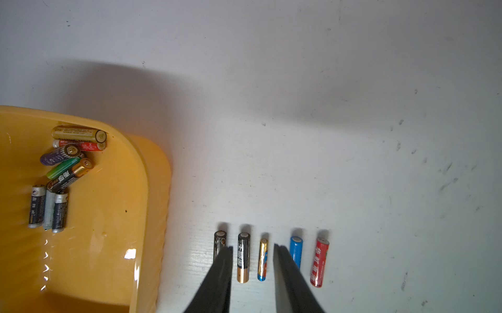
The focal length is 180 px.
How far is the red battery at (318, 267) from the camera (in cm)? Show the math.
True size ~ 5.0 cm
Edge pixels: (315, 286), (323, 238)
Size in the image = sqrt((323 - 315)**2 + (286 - 238)**2) = 49 px
Depth = focal length * true size / size in the image = 180 * 5.0 / 49 = 18.4 cm
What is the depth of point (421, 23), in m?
0.186
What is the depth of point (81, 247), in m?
0.203
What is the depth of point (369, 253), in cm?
20.1
